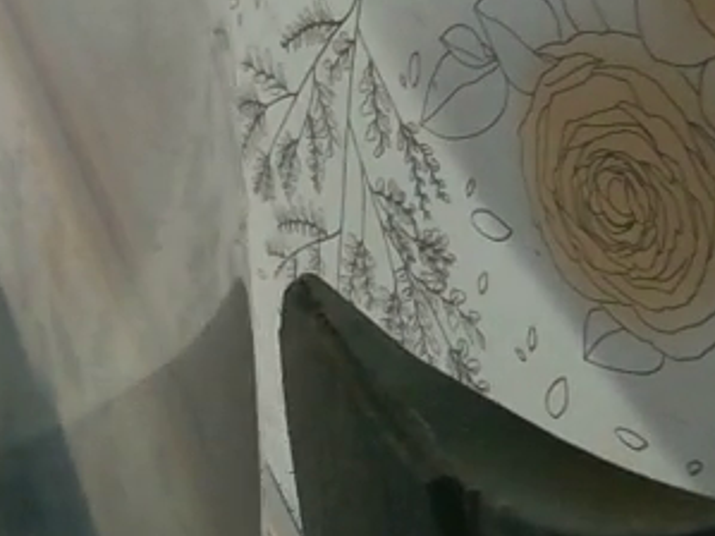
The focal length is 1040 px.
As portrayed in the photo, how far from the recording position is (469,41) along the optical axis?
160mm

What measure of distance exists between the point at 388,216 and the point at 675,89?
0.08 metres

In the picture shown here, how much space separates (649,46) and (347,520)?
67 millimetres

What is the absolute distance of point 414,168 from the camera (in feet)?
0.60

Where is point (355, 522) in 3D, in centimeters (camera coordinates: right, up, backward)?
(-0.1, -2.3, -10.1)

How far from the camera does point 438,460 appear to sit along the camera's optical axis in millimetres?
84

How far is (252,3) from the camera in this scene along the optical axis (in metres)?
0.22

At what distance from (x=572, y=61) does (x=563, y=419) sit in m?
0.06

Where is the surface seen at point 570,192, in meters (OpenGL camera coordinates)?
(0.028, 0.011, -0.151)

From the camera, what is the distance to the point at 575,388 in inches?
6.46

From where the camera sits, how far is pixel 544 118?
0.495ft

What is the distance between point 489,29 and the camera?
15.5 cm

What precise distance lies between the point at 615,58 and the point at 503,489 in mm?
75

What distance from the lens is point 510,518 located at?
66 millimetres

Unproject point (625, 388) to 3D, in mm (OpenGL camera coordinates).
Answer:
(35, -16, -154)

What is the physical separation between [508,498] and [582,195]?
0.08 m

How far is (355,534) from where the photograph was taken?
0.331 ft
